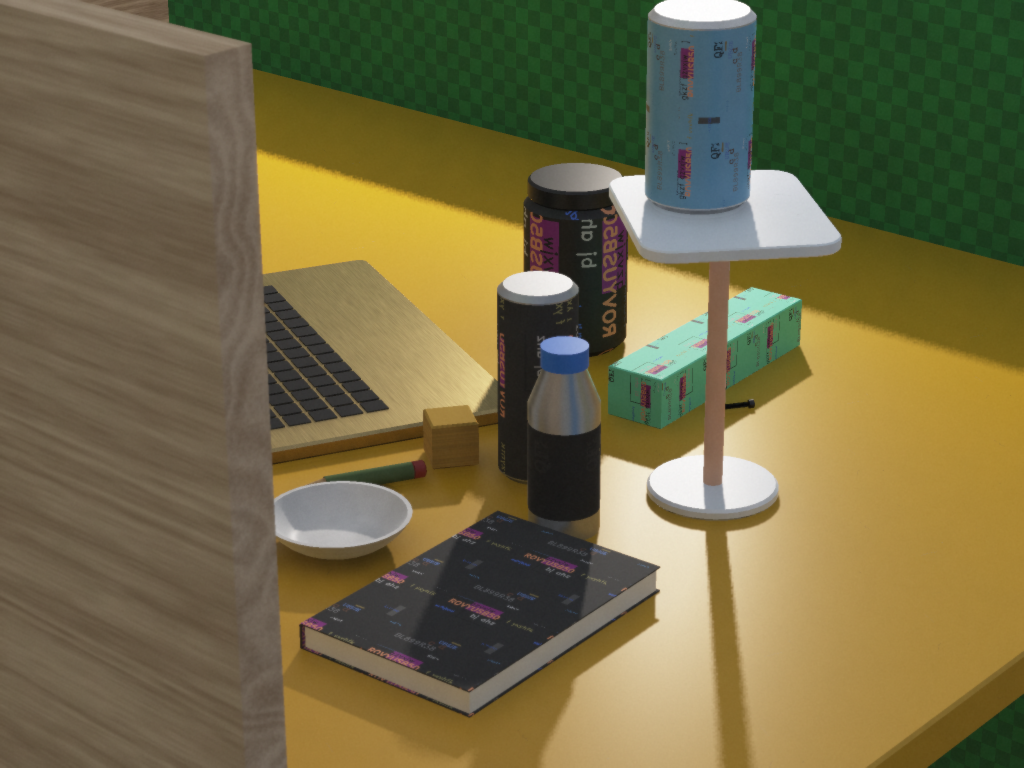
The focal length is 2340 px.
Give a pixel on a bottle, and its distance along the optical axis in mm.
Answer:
[564, 441], 1440 mm

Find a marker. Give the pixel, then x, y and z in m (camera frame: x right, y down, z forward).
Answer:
(381, 474), at (-0.086, 0.060, 1.539)

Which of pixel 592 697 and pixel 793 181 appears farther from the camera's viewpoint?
pixel 793 181

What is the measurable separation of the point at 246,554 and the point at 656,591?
2.063 feet

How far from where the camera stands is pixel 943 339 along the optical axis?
69.86 inches

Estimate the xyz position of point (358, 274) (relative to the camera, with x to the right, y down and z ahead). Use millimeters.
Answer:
(-123, -88, 1875)

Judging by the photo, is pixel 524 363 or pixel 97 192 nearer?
pixel 97 192

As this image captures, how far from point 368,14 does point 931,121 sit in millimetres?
654

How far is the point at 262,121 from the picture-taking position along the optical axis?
2.305m

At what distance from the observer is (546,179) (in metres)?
1.718

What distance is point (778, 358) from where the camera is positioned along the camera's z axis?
5.714ft

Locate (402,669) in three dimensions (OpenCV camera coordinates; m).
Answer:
(-0.061, 0.159, 1.301)

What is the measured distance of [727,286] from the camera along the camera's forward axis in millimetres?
1471

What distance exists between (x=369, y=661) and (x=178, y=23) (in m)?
1.371

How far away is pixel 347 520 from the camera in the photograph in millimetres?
1488

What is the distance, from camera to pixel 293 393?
1.653 m

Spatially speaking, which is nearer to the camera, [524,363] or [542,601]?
[542,601]

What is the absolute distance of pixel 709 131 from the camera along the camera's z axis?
1.420 meters

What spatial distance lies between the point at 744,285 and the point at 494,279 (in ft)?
0.662
